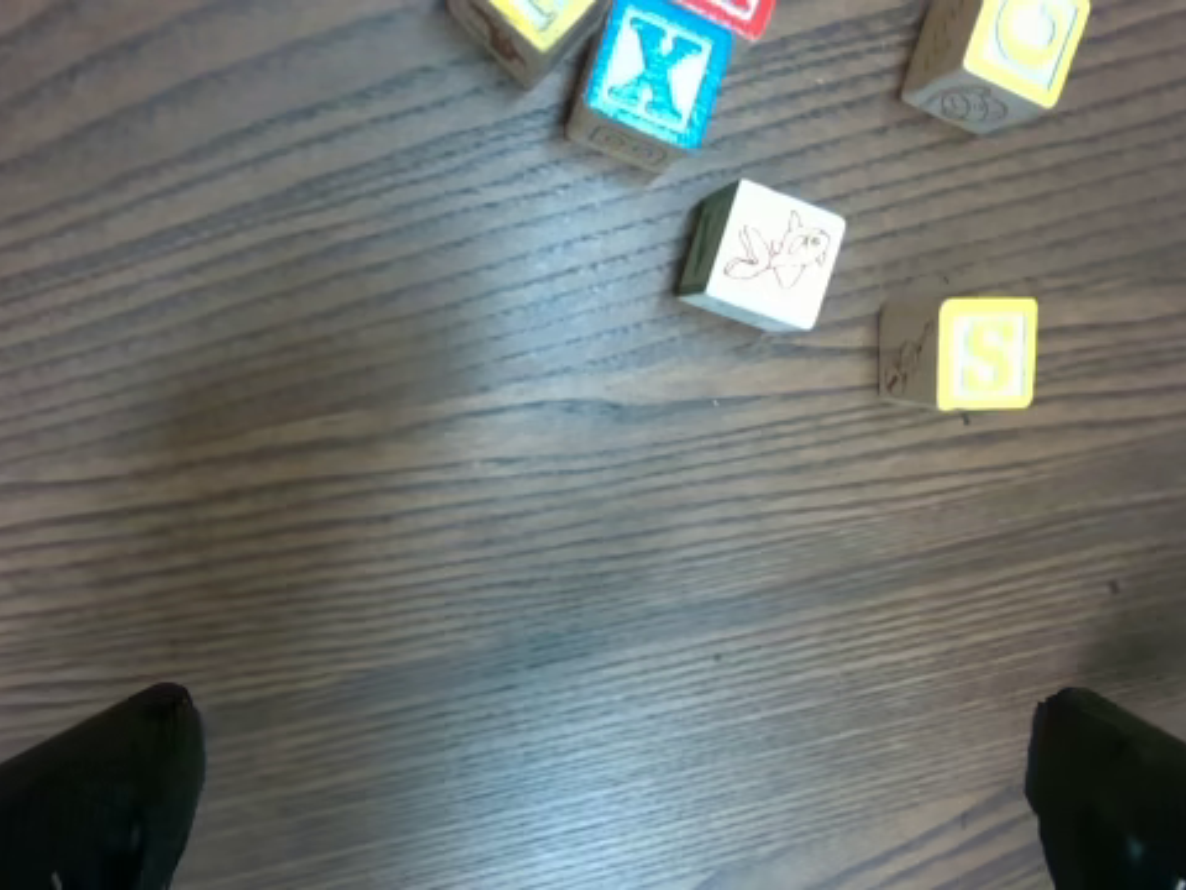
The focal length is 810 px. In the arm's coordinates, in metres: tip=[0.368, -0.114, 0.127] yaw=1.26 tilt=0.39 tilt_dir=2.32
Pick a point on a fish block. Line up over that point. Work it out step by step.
Fish block: pixel (994, 48)
Going straight down, the gripper lands at: (508, 507)
Offset right in the picture ≈ 0.122 m
Offset up in the picture ≈ 0.123 m
Picture right, in the arm's axes = (cos(yaw), sin(yaw)) = (cos(1.26), sin(1.26)) = (0.306, 0.952)
Picture up, in the arm's axes = (-sin(yaw), cos(yaw)) = (-0.952, 0.306)
Move = offset right × picture right + offset up × picture up = 0.122 × (0.306, 0.952) + 0.123 × (-0.952, 0.306) = (-0.080, 0.154) m
Target = tip + move = (0.368, -0.114) + (-0.080, 0.154) = (0.288, 0.040) m
Length of the move = √((-0.080)² + 0.154²) = 0.174 m
Lined up already (within 0.02 m)? 0.174 ≥ 0.02, so no
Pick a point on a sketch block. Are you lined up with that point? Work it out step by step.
Sketch block: pixel (764, 245)
Going straight down, the gripper lands at: (508, 507)
Offset right in the picture ≈ 0.062 m
Offset up in the picture ≈ 0.071 m
Picture right, in the arm's axes = (cos(yaw), sin(yaw)) = (cos(1.26), sin(1.26)) = (0.306, 0.952)
Picture up, in the arm's axes = (-sin(yaw), cos(yaw)) = (-0.952, 0.306)
Move = offset right × picture right + offset up × picture up = 0.062 × (0.306, 0.952) + 0.071 × (-0.952, 0.306) = (-0.049, 0.081) m
Target = tip + move = (0.368, -0.114) + (-0.049, 0.081) = (0.319, -0.033) m
Length of the move = √((-0.049)² + 0.081²) = 0.095 m
Lined up (within 0.02 m)? 0.095 ≥ 0.02, so no
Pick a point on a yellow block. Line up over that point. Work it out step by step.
Yellow block: pixel (984, 322)
Going straight down, the gripper lands at: (508, 507)
Offset right in the picture ≈ 0.125 m
Offset up in the picture ≈ 0.053 m
Picture right, in the arm's axes = (cos(yaw), sin(yaw)) = (cos(1.26), sin(1.26)) = (0.306, 0.952)
Picture up, in the arm's axes = (-sin(yaw), cos(yaw)) = (-0.952, 0.306)
Move = offset right × picture right + offset up × picture up = 0.125 × (0.306, 0.952) + 0.053 × (-0.952, 0.306) = (-0.012, 0.135) m
Target = tip + move = (0.368, -0.114) + (-0.012, 0.135) = (0.356, 0.021) m
Length of the move = √((-0.012)² + 0.135²) = 0.136 m
Lined up already (within 0.02 m)? 0.136 ≥ 0.02, so no
